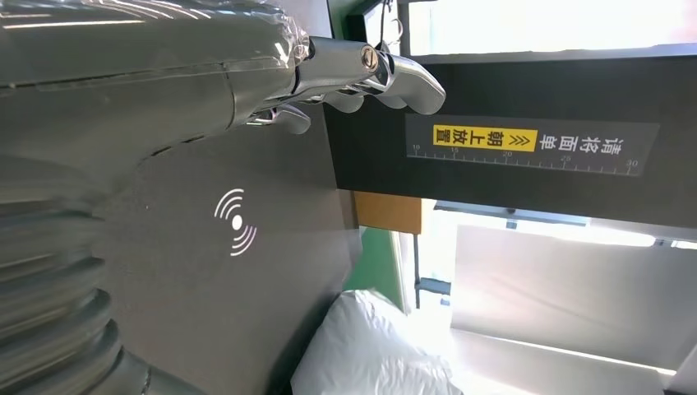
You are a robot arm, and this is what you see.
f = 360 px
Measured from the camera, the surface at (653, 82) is 25.7 cm away.
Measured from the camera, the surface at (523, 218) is 269.8 cm away.
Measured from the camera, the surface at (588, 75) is 27.1 cm away.
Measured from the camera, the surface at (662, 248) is 224.0 cm away.
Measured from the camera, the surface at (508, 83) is 29.8 cm away.
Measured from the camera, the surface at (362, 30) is 47.4 cm away.
